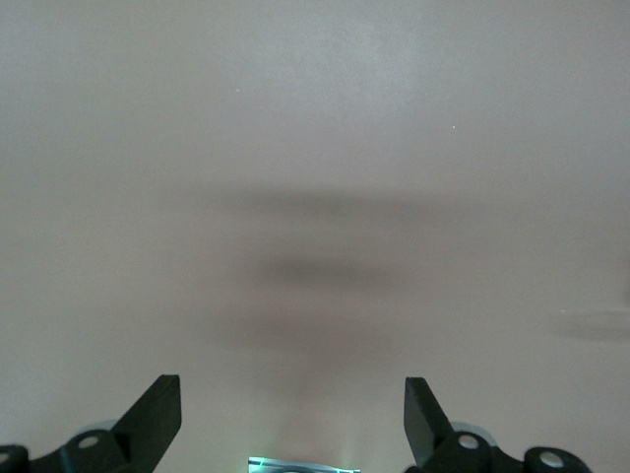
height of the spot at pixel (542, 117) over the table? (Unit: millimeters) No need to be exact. 0
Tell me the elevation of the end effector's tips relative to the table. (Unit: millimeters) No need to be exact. 365
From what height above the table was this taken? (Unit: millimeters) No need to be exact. 499
